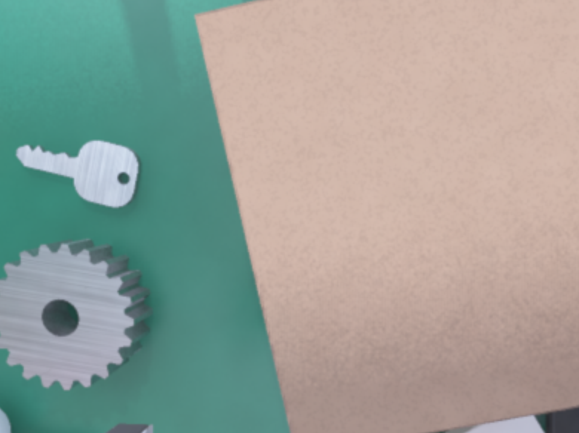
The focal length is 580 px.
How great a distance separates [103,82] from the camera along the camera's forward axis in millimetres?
190

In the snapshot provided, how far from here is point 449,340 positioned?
0.13m

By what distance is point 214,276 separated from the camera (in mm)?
188

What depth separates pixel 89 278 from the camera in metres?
0.18

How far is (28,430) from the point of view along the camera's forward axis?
0.20 m

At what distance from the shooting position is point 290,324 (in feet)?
0.43

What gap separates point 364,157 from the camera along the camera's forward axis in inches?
4.99
